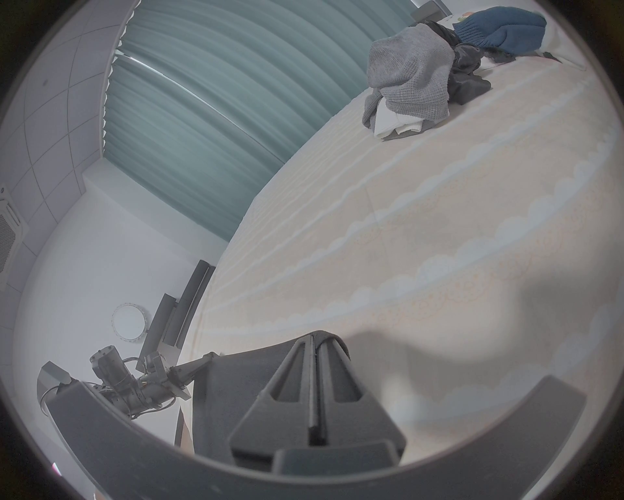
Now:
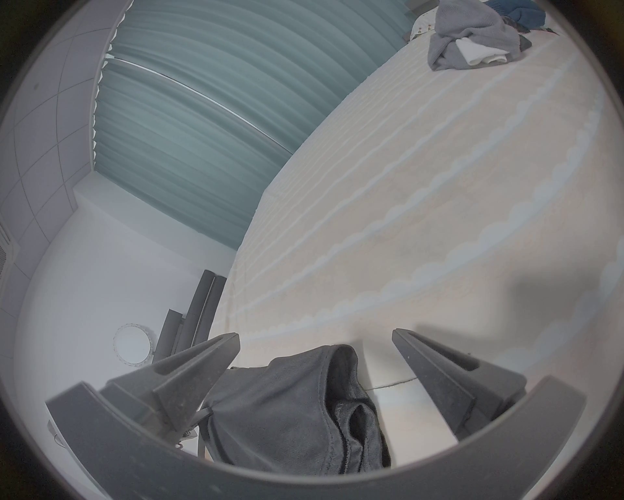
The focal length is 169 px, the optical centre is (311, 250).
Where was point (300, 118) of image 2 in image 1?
[293, 129]
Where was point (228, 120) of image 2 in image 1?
[226, 126]
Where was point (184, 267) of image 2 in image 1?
[181, 255]
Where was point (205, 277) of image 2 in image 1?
[200, 267]
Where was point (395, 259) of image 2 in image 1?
[247, 315]
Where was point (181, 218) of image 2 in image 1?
[182, 209]
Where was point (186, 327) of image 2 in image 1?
[178, 310]
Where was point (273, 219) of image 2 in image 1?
[241, 241]
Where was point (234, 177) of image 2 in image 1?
[230, 178]
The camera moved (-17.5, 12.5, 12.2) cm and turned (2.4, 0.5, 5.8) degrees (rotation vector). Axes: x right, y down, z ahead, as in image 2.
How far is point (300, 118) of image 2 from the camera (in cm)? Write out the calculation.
Match in image 1: (293, 129)
Lens distortion: too large to triangulate
Depth ~ 111.9 cm
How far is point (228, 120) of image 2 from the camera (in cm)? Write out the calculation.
Match in image 1: (226, 126)
Lens distortion: too large to triangulate
Depth ~ 109.7 cm
